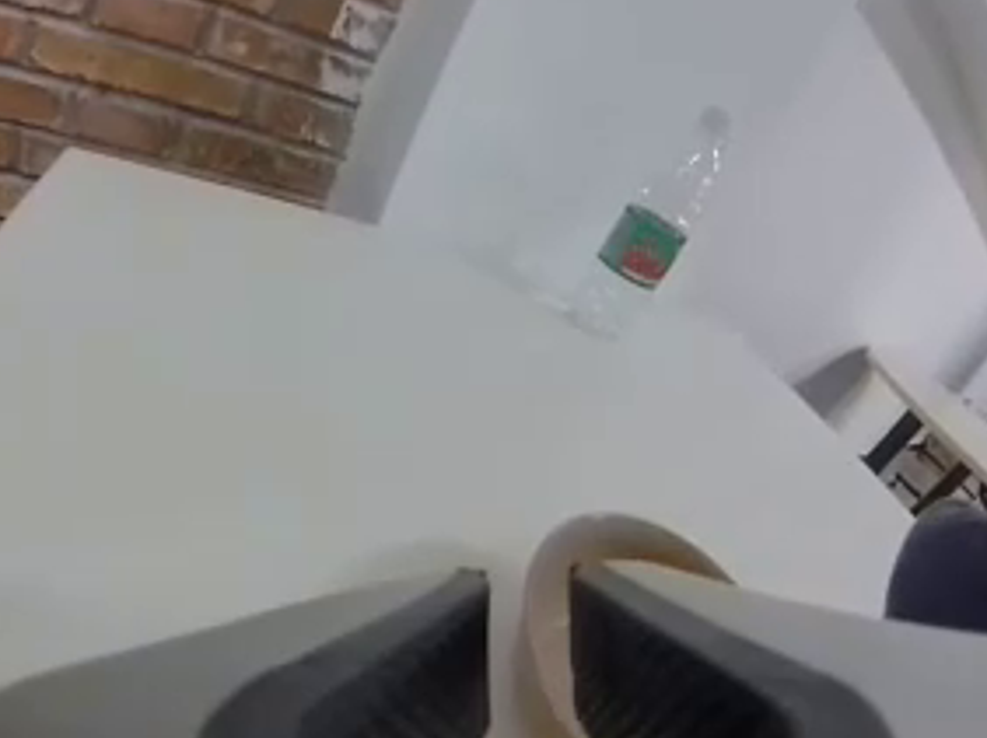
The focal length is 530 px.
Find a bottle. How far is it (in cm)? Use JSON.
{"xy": [645, 246], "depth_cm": 44.3}
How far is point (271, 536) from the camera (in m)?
0.184
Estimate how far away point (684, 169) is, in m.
0.429
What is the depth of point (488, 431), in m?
0.302
